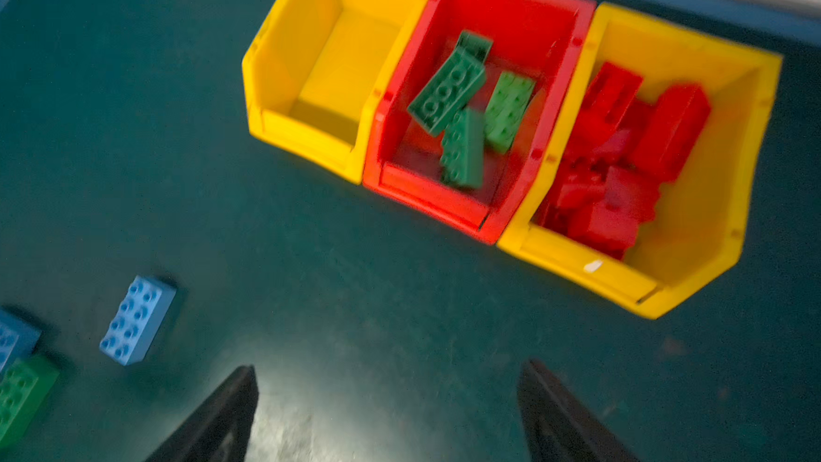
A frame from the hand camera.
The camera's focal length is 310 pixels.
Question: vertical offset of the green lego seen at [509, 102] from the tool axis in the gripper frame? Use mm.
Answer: 38 millimeters up

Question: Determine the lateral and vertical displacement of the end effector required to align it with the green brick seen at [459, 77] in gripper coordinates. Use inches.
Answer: 3.0 inches to the right, 2.3 inches up

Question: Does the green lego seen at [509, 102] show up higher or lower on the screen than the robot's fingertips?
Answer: higher

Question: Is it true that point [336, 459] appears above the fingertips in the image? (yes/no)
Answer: no

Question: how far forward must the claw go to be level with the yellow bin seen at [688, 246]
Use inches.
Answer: about 4.4 inches

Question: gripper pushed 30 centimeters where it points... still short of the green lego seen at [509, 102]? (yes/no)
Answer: no

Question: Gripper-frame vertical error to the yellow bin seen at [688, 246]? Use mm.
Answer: 30 millimeters down

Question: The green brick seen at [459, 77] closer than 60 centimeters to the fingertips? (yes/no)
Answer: yes

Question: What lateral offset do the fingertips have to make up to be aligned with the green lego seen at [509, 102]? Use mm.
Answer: 121 millimeters to the right

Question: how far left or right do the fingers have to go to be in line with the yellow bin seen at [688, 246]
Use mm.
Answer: 212 millimeters to the right

